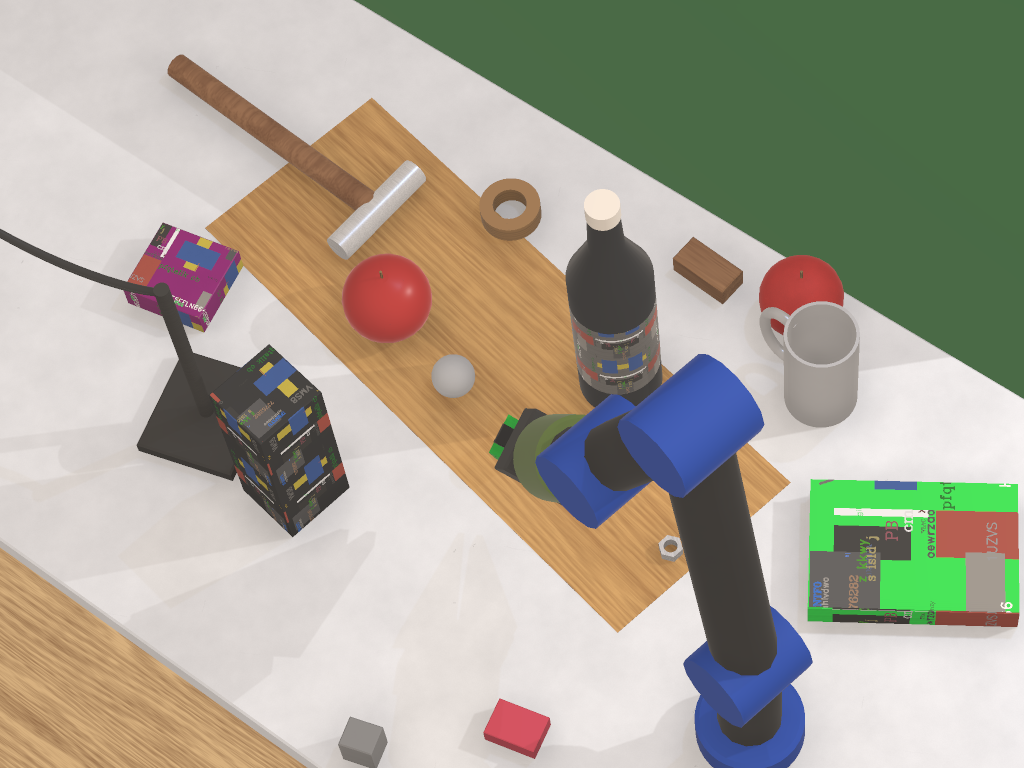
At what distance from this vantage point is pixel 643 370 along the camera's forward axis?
2628 mm

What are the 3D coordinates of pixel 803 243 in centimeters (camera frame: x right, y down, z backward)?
(33.1, -16.0, -337.4)

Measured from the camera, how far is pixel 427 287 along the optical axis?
2.706 metres

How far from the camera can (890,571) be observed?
8.400 feet

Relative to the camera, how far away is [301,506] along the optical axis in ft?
8.621

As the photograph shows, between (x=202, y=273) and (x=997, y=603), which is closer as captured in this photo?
(x=997, y=603)

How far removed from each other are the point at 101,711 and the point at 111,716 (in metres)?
0.014

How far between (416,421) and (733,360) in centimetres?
29.4

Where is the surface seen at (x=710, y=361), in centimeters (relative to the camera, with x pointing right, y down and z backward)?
(14.1, -1.6, -210.6)

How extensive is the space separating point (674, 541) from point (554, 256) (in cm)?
32.0

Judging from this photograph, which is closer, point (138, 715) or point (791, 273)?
point (791, 273)

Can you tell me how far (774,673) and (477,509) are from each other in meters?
0.389

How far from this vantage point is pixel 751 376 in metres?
2.694

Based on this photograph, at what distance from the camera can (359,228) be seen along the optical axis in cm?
277.5

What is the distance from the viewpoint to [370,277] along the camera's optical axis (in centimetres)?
268.9

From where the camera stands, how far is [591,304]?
252.2 cm
